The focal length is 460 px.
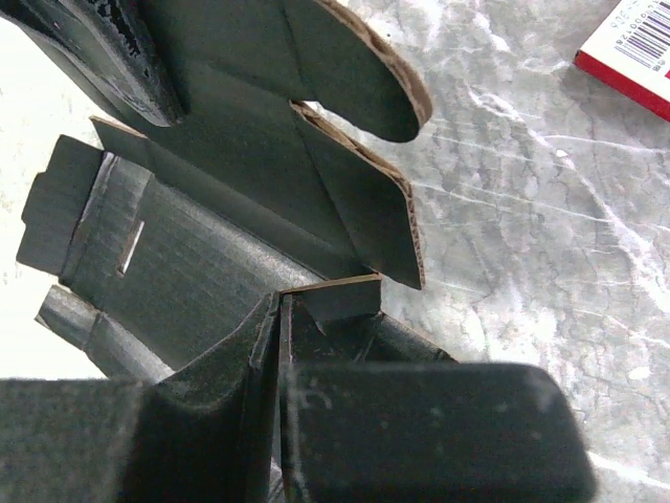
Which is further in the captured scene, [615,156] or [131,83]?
[615,156]

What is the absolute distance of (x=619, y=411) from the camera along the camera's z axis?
16.4cm

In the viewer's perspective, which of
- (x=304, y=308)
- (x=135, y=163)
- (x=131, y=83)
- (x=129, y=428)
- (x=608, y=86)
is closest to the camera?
(x=129, y=428)

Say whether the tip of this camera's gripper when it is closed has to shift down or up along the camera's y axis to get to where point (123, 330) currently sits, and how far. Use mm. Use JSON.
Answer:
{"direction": "down", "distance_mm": 21}

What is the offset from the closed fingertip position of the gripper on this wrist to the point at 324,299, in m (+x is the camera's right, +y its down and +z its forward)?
(0.013, -0.001, 0.010)

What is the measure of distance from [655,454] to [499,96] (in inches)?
5.29

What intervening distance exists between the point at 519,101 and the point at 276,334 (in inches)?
4.83

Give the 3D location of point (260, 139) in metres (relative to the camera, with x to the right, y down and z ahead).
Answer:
(-0.016, -0.024, 0.098)

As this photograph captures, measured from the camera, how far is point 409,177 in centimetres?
18.1

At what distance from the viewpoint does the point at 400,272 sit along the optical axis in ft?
0.395

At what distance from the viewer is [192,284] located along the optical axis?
20.6 centimetres

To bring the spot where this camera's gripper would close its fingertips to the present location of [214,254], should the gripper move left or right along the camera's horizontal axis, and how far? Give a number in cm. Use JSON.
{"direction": "left", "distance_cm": 3.8}

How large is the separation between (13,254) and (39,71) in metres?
0.103

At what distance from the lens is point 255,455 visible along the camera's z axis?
0.256 feet

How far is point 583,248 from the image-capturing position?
16.5 cm

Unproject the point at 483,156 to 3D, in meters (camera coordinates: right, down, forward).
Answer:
(0.055, -0.035, 0.173)

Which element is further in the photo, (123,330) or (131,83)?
(123,330)

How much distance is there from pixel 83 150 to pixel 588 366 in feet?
0.774

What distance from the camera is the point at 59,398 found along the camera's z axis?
0.031 meters

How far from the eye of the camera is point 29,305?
243mm

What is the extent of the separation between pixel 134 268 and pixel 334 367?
203mm

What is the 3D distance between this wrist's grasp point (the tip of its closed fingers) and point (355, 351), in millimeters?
40

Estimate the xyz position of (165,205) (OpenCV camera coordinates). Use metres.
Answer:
(-0.080, -0.022, 0.209)

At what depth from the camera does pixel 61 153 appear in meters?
0.212

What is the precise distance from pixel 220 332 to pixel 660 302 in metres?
0.167

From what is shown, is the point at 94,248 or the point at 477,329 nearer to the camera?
the point at 477,329

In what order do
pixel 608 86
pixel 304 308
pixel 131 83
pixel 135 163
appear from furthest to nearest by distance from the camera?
1. pixel 135 163
2. pixel 608 86
3. pixel 304 308
4. pixel 131 83
